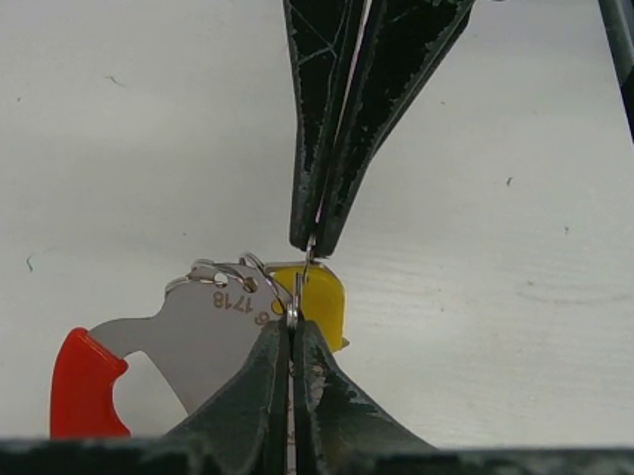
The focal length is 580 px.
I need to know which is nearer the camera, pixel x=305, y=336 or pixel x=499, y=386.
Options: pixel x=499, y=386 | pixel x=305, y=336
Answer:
pixel x=305, y=336
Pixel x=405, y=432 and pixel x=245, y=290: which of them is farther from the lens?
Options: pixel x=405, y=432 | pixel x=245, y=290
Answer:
pixel x=245, y=290
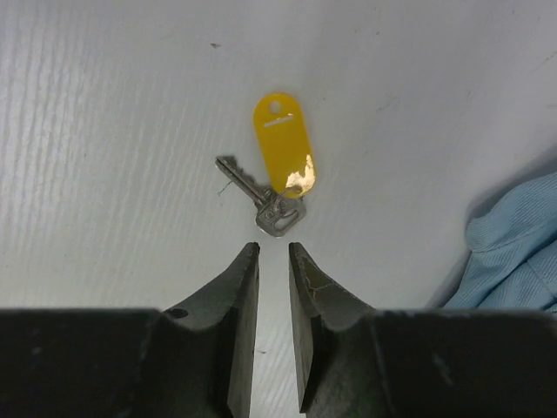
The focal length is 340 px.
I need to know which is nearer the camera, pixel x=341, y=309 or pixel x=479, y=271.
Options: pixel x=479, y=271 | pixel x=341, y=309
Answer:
pixel x=341, y=309
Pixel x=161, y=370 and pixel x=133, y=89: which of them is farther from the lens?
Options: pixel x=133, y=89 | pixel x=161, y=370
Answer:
pixel x=133, y=89
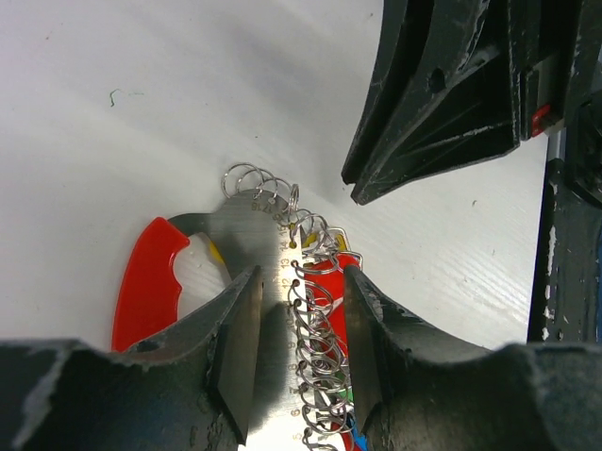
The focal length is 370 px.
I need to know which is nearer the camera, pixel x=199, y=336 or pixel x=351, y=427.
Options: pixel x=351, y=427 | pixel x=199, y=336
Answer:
pixel x=199, y=336
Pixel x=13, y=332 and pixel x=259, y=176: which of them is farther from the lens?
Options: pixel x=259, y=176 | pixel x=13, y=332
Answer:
pixel x=259, y=176
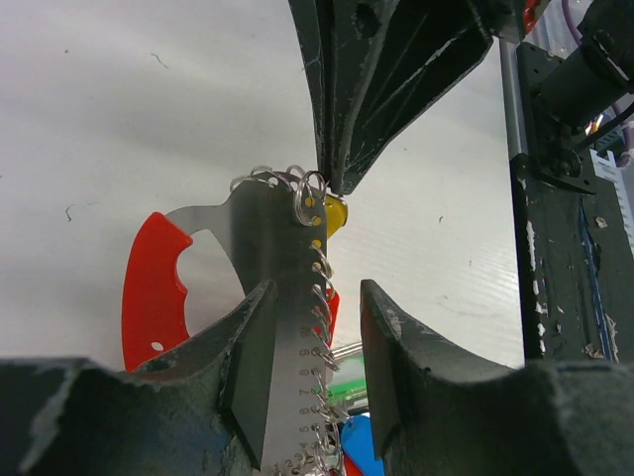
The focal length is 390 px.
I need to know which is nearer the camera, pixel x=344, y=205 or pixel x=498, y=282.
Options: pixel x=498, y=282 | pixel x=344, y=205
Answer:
pixel x=344, y=205
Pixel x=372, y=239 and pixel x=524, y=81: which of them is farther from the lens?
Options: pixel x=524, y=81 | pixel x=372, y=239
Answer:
pixel x=524, y=81
